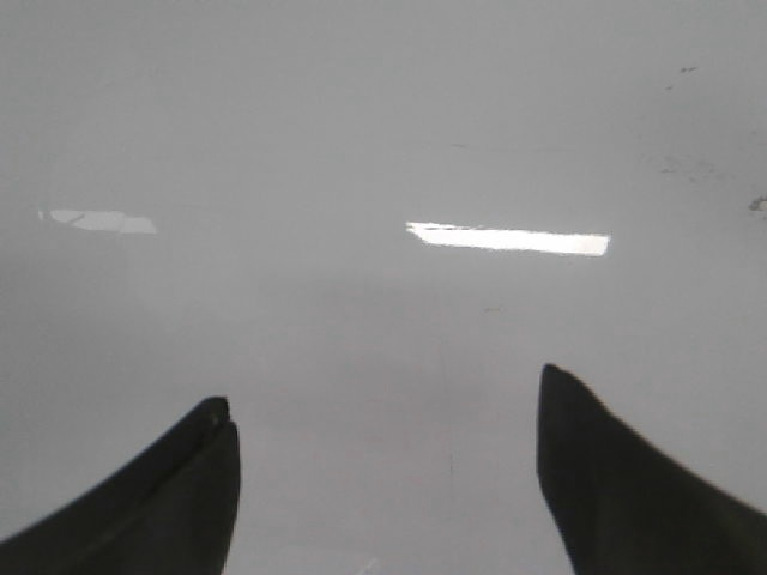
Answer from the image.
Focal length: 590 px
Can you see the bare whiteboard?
yes
